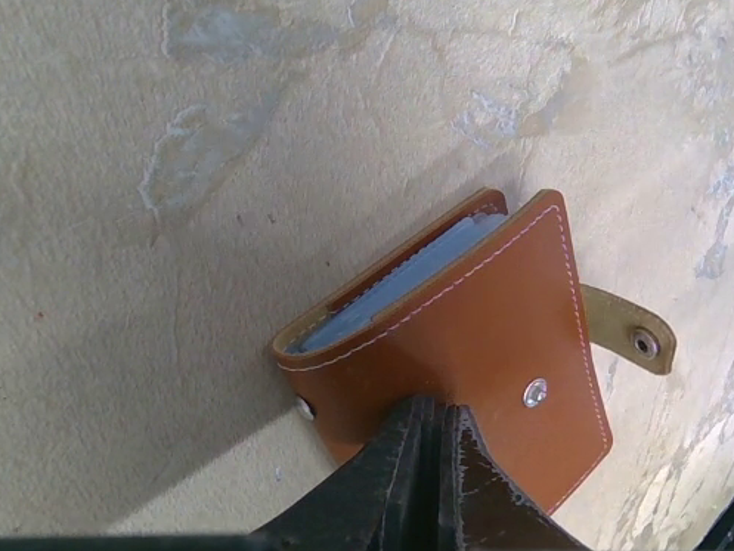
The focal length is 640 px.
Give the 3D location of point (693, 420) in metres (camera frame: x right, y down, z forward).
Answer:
(0.180, 0.080, 0.324)

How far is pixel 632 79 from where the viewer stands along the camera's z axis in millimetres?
195

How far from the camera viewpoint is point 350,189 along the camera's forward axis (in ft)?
0.47

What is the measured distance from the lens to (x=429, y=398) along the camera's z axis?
14.1 centimetres

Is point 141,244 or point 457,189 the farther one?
point 457,189

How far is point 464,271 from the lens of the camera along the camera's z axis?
0.457 feet

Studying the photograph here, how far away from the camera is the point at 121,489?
0.13 meters

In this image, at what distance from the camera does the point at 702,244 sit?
26.4 cm

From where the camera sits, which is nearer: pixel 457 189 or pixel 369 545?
pixel 369 545

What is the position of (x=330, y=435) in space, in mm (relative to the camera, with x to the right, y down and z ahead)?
(-8, 36, 145)

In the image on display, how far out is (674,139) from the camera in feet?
0.73

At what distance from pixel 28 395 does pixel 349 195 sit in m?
0.07

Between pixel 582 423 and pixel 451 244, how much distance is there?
7.4 cm

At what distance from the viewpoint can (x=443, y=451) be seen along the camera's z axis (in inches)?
4.17

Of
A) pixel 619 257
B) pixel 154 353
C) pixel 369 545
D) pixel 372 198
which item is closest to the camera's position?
pixel 369 545

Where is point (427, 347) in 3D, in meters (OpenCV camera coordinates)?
(0.014, 0.016, 0.140)

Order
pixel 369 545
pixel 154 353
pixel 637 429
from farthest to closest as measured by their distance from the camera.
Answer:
pixel 637 429, pixel 154 353, pixel 369 545

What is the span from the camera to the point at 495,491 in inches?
3.42

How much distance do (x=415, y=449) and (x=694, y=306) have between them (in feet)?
0.74

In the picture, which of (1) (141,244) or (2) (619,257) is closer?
(1) (141,244)

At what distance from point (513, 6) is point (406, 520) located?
126 millimetres

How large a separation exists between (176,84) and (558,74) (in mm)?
106

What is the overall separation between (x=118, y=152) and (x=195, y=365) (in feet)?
0.14
